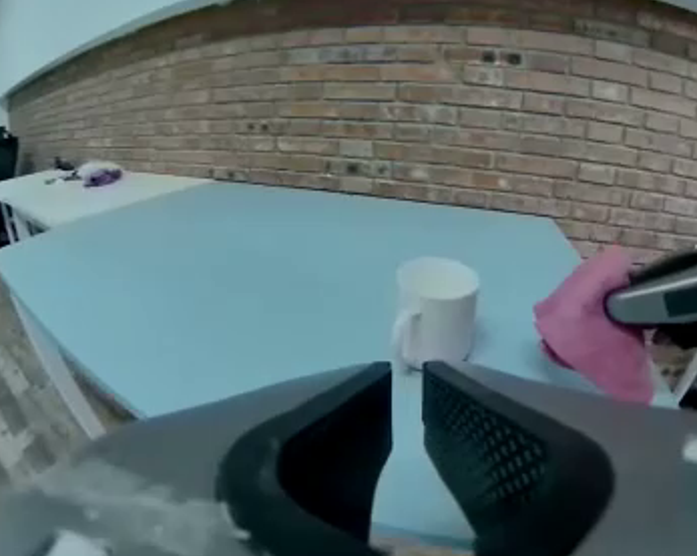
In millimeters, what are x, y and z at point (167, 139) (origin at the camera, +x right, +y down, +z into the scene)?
(-766, -531, 1095)

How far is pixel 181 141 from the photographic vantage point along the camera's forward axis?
1.071m

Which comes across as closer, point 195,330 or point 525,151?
point 195,330

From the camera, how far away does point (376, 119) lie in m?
0.778

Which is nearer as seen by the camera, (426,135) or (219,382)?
(219,382)

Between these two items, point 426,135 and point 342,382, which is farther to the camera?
point 426,135

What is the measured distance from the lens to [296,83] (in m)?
0.811

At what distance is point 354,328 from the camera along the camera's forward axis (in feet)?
1.205

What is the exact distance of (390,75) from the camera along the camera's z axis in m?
0.704

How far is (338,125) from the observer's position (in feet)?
2.712

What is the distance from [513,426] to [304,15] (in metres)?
1.049

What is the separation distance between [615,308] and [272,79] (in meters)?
1.030

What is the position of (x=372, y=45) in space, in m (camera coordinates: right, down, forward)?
(0.050, -0.640, 0.680)

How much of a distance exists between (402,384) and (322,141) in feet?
2.592

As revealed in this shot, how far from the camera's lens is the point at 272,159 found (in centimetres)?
95.8

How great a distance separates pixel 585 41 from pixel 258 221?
942mm

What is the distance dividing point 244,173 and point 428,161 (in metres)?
0.650

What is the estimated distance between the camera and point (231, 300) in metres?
0.417

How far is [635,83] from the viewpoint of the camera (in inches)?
17.97

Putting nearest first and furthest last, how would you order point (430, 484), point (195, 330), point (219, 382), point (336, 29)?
point (430, 484) → point (219, 382) → point (195, 330) → point (336, 29)

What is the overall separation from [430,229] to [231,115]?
0.806 m

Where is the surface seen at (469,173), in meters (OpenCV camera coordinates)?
(0.330, -0.281, 0.753)

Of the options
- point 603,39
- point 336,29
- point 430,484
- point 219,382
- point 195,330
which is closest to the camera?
point 430,484
